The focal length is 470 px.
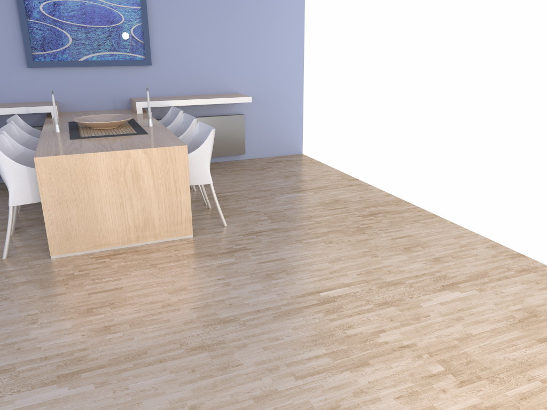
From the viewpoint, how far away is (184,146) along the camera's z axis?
11.2ft

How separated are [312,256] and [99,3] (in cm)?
361

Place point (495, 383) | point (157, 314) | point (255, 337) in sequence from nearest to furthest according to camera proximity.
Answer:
point (495, 383) < point (255, 337) < point (157, 314)

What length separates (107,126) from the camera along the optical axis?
4.02 m

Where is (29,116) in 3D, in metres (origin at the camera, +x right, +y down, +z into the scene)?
(-2.60, -0.94, 5.06)

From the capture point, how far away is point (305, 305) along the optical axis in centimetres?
268

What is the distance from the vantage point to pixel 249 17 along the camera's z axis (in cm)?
563

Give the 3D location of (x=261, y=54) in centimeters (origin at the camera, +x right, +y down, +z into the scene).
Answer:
(-15, -185, 582)

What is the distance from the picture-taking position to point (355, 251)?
11.1 ft

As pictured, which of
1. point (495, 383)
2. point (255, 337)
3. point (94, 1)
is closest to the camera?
point (495, 383)

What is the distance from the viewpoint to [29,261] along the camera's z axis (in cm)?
325

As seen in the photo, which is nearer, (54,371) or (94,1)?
(54,371)

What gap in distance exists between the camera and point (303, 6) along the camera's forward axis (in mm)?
5842

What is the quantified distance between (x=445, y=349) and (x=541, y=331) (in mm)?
567

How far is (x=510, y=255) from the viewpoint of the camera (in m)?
3.30

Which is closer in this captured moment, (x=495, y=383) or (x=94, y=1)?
(x=495, y=383)

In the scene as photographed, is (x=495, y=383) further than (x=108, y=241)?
No

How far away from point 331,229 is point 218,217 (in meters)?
0.99

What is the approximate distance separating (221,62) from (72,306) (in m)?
3.78

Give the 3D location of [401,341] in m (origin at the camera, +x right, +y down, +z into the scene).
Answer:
(0.64, 0.68, 2.35)

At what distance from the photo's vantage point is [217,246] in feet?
11.4

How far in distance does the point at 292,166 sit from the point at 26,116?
2.99m

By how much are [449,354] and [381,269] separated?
0.91 metres
